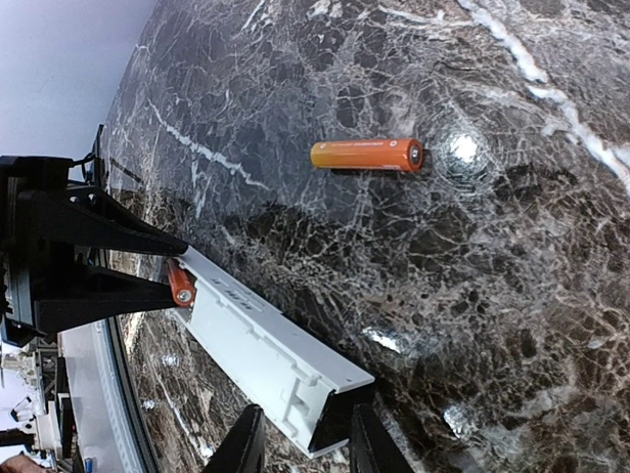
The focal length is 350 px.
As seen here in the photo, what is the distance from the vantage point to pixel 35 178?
14.6cm

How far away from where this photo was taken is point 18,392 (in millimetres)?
1968

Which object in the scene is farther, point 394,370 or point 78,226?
point 78,226

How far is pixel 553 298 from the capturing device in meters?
0.07

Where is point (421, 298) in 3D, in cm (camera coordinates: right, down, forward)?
(3.3, 1.9, 10.3)

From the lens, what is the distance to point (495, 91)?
0.09 m

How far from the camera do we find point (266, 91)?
176 millimetres

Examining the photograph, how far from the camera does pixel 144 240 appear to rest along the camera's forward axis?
0.15m

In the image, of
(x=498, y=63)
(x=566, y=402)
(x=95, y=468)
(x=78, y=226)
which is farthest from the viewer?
(x=95, y=468)

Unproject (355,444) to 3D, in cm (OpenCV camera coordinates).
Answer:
(1.2, 6.0, 8.9)

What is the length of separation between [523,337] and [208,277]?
13.0 centimetres

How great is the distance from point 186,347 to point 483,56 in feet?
0.71

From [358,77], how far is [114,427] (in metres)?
0.43

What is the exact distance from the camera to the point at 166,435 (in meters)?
0.22

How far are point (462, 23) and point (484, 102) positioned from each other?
0.111 feet

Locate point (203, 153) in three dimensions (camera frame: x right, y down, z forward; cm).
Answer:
(-7.3, -5.5, 21.8)

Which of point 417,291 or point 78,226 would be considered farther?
point 78,226

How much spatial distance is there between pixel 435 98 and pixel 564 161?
1.87 inches

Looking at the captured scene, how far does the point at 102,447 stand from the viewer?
14.68 inches

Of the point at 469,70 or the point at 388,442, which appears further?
the point at 469,70

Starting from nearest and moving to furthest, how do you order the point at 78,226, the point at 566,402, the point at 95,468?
the point at 566,402 < the point at 78,226 < the point at 95,468

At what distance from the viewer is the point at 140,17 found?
1.574 ft

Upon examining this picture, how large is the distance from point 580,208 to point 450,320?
0.05 m
